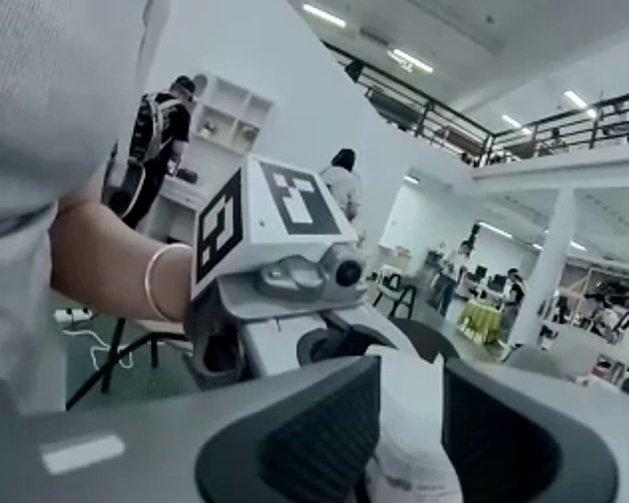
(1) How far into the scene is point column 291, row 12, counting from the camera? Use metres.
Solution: 2.97m from the camera.
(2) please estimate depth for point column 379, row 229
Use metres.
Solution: I'd estimate 3.52m.
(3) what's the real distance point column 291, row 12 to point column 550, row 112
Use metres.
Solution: My estimate is 6.62m.
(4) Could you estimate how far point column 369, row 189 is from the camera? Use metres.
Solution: Around 3.44m.
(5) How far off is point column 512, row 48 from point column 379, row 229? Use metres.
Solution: Estimated: 5.06m.
